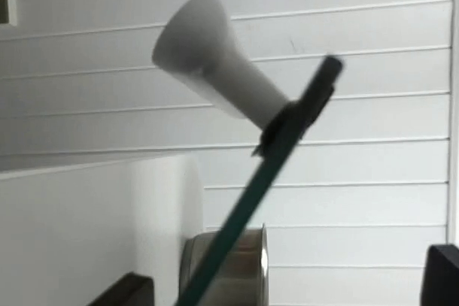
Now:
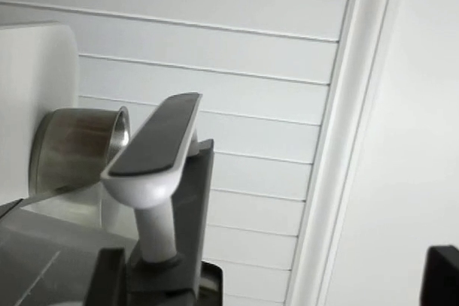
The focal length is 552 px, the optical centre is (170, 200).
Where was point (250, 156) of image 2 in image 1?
[376, 267]
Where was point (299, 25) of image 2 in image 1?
[405, 129]
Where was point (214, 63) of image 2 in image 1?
[323, 177]
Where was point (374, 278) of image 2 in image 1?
out of view
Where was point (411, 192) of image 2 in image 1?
out of view
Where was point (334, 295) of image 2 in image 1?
out of view
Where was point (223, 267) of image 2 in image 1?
out of view
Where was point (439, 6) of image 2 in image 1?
out of view
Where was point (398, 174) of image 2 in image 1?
out of view
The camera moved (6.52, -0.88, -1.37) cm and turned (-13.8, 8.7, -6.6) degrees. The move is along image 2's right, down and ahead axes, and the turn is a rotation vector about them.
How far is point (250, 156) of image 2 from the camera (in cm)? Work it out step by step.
In image 1: (376, 267)
Lens distortion: small
Without the rotation = (376, 267) rotated by (13.8, -8.7, 6.6) degrees = (283, 151)
Parallax in x = 283 - 250 = 33 px
Pixels from centre = 283 - 170 = 113 px
Depth = (focal length × move right - pixels from centre × move ahead) / parallax = (552 × 6.52 - 113 × (-1.37)) / 33 = (3599.04 - (-154.81)) / 33 = 3753.85 / 33 = 113.8 cm
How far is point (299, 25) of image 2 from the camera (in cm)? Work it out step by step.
In image 1: (405, 129)
Lens distortion: small
Without the rotation = (405, 129) rotated by (13.8, -8.7, 6.6) degrees = (335, 18)
Parallax in x = 335 - 299 = 36 px
Pixels from centre = 335 - 170 = 165 px
Depth = (focal length × move right - pixels from centre × move ahead) / parallax = (552 × 6.52 - 165 × (-1.37)) / 36 = (3599.04 - (-226.05)) / 36 = 3825.09 / 36 = 106.3 cm
